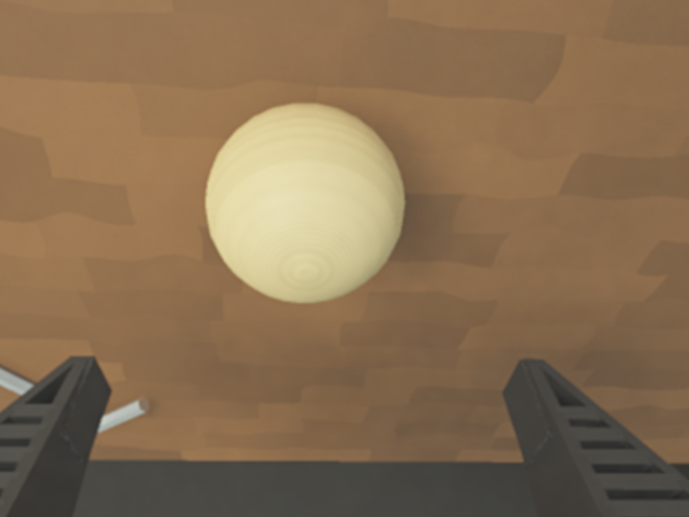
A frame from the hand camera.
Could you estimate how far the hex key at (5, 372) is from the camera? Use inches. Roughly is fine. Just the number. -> 7
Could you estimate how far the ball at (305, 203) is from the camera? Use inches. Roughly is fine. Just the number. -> 3
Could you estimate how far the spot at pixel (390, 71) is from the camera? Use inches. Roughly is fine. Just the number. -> 4
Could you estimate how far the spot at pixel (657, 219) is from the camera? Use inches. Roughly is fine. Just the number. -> 6
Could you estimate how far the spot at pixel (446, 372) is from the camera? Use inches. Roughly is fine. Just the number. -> 7
